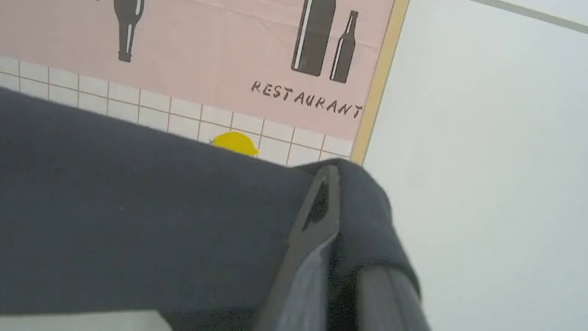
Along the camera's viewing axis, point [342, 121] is 55.5 cm out.
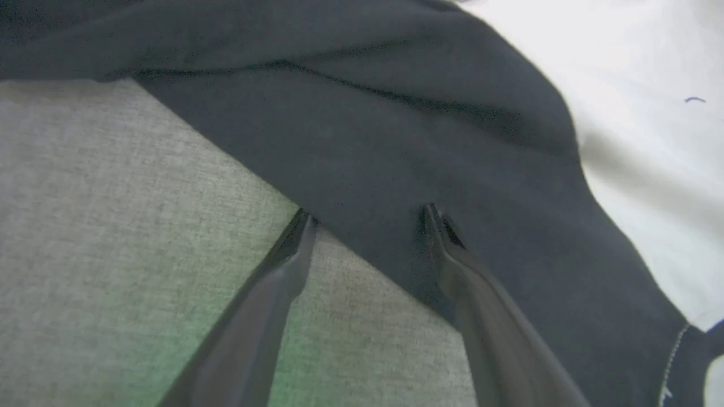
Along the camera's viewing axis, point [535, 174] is 11.5 cm out.
